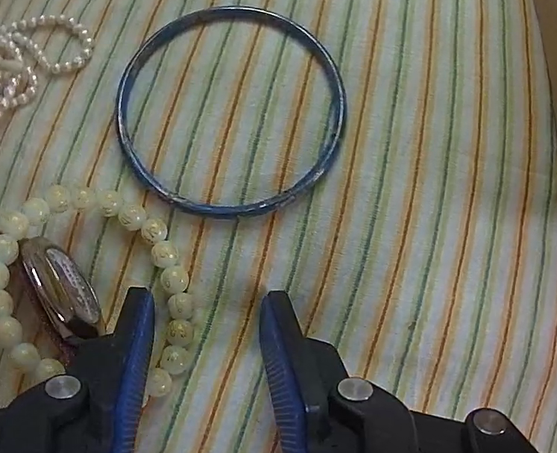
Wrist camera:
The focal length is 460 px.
Tell me the distance between the camera and pixel column 274, row 448.
I'd say 11 centimetres.
Roughly how far is pixel column 138, row 235 from pixel column 340, row 305 in the actual scene?
About 6 centimetres apart.
Can you tell me whether pixel column 326, row 357 or pixel column 340, row 305 is closer to the camera?
The nearer one is pixel column 326, row 357.
how far away is pixel column 138, row 235 from the camera in this shot
I'd say 13 centimetres.
i need the depth for pixel column 476, row 50
Approximately 14 centimetres.
Tell me how far into the scene pixel column 499, row 133 sits, measured from the camera.
13 centimetres, roughly.
Depth reading at pixel column 407, row 225?
The camera is 12 centimetres from pixel column 407, row 225.
